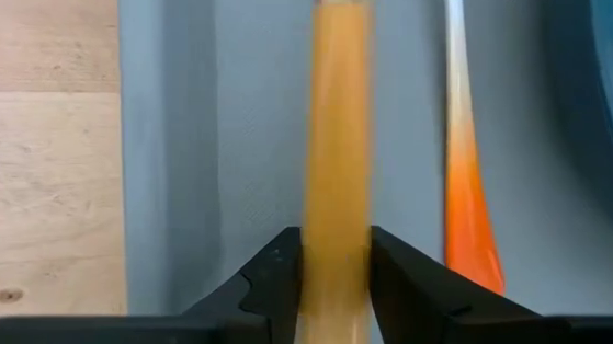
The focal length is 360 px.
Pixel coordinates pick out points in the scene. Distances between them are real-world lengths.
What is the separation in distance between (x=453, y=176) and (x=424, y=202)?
13mm

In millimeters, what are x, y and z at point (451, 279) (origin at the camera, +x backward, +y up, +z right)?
(-68, -21, 28)

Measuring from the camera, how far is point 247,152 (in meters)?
0.104

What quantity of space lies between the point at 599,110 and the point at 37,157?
160mm

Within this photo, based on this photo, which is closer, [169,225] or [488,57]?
[169,225]

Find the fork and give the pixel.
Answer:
[466, 180]

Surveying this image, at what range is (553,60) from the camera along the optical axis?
0.405 feet

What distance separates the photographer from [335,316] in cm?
8.9

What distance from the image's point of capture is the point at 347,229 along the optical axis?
0.089 m

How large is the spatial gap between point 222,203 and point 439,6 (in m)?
0.095

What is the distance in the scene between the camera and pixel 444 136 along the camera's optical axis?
0.396 feet

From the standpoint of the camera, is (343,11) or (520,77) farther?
(520,77)

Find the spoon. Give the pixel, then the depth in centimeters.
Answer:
(335, 180), 8.8 centimeters

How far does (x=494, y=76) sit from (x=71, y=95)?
132 millimetres

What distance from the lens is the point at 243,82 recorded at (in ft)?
0.341

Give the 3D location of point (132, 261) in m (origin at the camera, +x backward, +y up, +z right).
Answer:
(-0.097, -0.025, -0.049)

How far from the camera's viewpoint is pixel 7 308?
3.59 inches

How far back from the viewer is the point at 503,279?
0.126m
